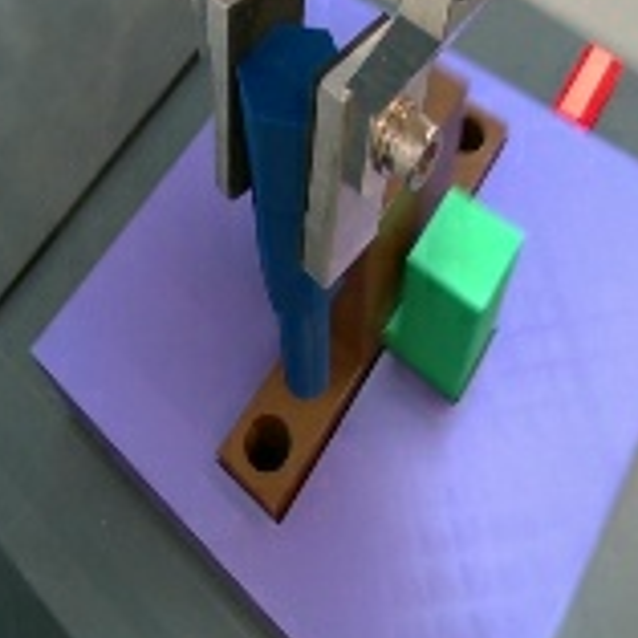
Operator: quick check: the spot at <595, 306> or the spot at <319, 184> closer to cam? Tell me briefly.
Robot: The spot at <319, 184>, by the look of it.
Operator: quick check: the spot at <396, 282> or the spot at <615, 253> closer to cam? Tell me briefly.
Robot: The spot at <396, 282>, by the look of it.
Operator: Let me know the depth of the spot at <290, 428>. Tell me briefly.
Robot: That's 0.259 meters.
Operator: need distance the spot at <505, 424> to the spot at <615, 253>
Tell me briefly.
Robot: I get 0.083 meters.
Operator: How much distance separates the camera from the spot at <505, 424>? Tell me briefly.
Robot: Depth: 0.267 meters.
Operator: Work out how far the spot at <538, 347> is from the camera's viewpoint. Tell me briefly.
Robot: 0.280 meters.
